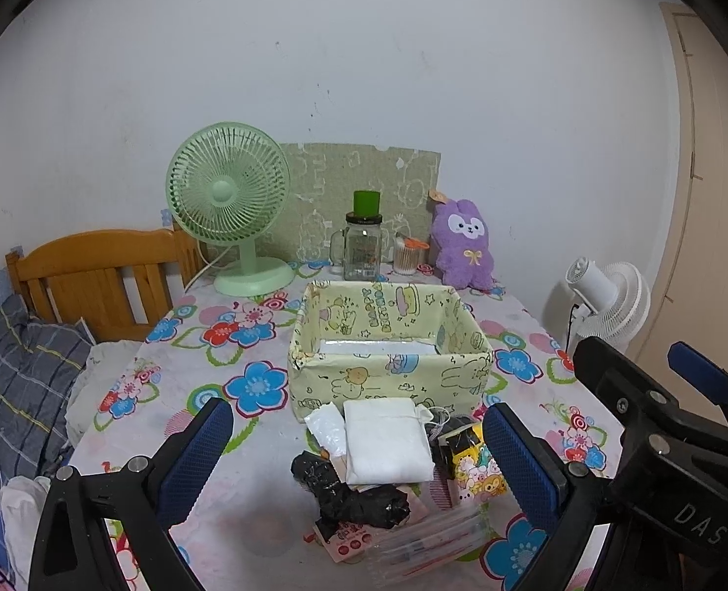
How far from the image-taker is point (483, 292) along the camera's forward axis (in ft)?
2.061

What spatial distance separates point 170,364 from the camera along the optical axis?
1.175 ft

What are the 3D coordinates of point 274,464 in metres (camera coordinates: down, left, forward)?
(0.163, 0.086, 0.251)

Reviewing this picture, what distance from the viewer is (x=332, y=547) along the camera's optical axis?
176 millimetres

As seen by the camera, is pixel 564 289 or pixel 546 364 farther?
pixel 564 289

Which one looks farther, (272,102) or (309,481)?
(272,102)

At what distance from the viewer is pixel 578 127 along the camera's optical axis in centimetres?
61.4

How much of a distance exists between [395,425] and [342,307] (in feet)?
0.633

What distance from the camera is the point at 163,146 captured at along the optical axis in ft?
1.808

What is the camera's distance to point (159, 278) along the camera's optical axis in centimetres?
66.8

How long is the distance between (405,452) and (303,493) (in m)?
0.103

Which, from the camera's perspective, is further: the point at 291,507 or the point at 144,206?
the point at 144,206

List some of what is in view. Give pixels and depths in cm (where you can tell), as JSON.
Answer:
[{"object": "folded white pouch", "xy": [384, 443], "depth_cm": 22.3}, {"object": "crumpled black bag", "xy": [353, 499], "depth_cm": 19.3}, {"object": "glass jar", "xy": [362, 251]}, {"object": "purple plush", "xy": [463, 246], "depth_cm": 62.1}, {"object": "small white packet", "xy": [326, 428], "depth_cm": 24.8}, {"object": "box", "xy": [392, 379], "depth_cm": 27.1}]

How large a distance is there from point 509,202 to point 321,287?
1.959 ft

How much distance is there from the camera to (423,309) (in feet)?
1.332

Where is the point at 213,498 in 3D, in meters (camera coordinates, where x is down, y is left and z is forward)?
(0.183, 0.137, 0.205)

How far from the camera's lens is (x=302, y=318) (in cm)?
31.1

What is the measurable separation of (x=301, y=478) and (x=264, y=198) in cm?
40.5
